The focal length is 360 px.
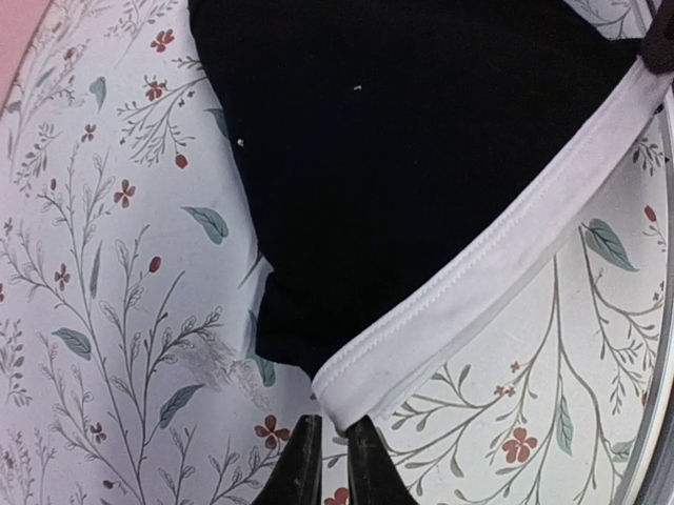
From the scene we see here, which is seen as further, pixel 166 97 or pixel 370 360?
pixel 166 97

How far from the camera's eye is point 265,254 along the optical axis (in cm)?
14.3

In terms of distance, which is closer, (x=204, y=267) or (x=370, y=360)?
(x=370, y=360)

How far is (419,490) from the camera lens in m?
0.124

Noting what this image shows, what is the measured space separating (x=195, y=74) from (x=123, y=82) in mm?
51

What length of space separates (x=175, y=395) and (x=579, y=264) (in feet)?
0.605

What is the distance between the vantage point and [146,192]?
15.6cm

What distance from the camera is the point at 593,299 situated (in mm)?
123

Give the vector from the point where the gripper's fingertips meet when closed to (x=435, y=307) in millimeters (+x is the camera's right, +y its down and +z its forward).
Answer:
(28, -35, 3)

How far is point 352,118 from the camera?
13.6 cm

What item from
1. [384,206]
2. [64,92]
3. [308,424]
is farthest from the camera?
[64,92]

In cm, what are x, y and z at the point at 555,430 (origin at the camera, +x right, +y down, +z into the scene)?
(9.4, 7.8, 11.8)

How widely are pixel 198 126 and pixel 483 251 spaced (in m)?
0.135

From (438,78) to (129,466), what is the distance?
237 mm

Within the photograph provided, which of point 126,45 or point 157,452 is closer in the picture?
point 157,452

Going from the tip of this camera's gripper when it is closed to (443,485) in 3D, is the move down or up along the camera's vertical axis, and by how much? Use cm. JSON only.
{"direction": "down", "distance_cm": 4.8}

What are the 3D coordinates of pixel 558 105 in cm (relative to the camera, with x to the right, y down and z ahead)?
(9.4, -6.0, 12.3)

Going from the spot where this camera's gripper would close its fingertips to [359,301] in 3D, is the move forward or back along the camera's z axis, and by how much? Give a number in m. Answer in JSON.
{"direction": "forward", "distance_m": 0.033}

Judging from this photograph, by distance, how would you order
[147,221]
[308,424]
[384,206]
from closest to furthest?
[308,424]
[384,206]
[147,221]

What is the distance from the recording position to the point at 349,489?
0.128 m

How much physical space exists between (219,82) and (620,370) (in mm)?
226

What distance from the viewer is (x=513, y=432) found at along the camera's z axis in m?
0.121

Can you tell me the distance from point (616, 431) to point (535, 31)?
0.618 ft

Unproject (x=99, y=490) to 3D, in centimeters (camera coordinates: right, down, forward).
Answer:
(-13.5, 14.0, 14.3)

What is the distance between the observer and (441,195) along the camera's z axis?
12.6cm

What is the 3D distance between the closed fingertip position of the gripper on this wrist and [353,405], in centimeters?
1.1

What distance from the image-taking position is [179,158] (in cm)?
15.5
